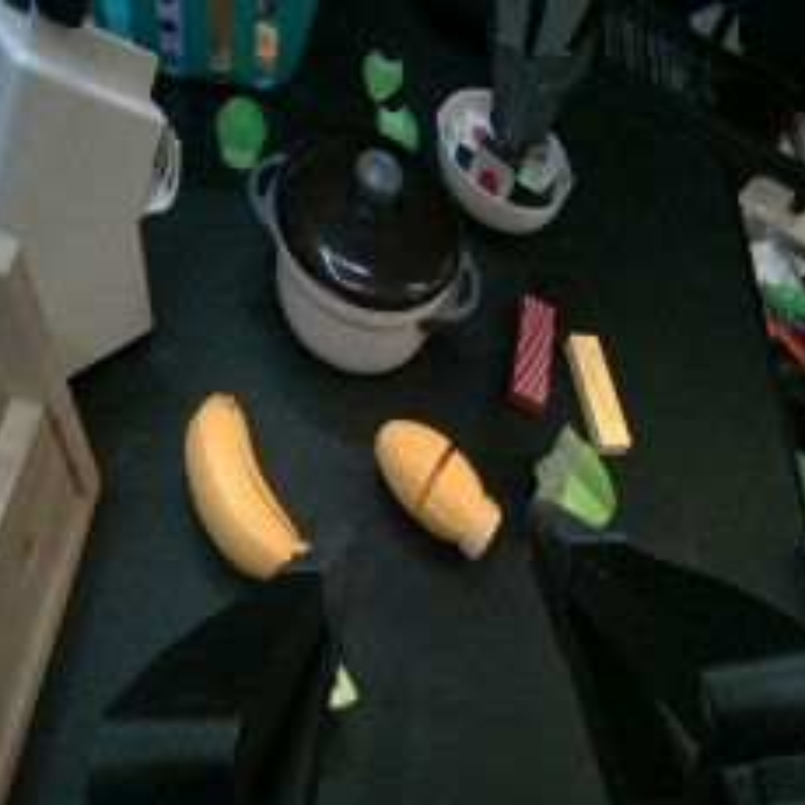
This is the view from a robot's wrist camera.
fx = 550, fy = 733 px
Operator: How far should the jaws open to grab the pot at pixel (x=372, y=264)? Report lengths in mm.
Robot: 100 millimeters
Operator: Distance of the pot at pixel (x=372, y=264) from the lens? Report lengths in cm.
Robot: 27.4 centimeters
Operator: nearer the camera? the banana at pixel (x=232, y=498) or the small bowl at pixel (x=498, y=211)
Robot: the banana
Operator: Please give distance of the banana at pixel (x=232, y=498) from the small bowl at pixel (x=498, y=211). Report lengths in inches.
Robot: 9.2 inches
